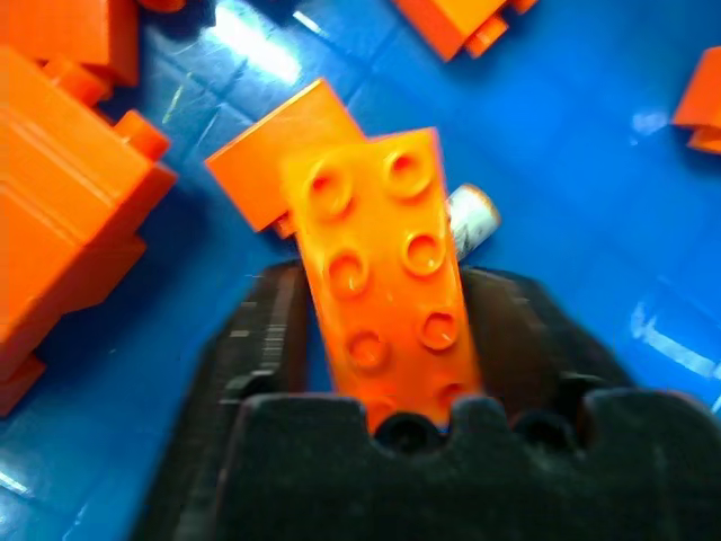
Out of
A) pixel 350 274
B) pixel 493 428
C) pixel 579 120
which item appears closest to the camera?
pixel 493 428

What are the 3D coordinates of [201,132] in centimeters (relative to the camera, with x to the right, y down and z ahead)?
(-3.5, -3.2, 10.2)

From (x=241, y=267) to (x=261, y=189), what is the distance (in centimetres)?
2.1

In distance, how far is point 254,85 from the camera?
0.338 ft

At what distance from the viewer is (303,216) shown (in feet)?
0.285

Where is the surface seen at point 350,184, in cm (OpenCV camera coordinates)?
(-0.1, -1.7, 8.6)

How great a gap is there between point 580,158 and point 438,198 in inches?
2.01

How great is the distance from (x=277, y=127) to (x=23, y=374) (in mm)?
75

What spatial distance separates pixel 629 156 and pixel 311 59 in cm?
8.6

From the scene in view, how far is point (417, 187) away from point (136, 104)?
6.7cm

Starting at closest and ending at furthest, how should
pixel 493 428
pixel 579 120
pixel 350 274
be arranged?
pixel 493 428 → pixel 350 274 → pixel 579 120

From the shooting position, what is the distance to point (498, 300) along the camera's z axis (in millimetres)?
86

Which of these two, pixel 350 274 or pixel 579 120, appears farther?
pixel 579 120

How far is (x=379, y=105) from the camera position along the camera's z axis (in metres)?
0.105

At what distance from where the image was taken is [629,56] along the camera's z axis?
116mm

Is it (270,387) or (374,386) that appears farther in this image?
(374,386)

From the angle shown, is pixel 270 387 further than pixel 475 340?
No

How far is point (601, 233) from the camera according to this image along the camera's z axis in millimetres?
115

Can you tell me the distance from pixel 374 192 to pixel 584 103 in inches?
2.67

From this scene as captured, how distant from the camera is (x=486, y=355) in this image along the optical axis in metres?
0.090

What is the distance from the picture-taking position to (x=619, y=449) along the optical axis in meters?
0.052

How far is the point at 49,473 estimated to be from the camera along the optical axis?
101 millimetres

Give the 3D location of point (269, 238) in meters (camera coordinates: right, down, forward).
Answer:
(-0.019, -0.007, 0.101)
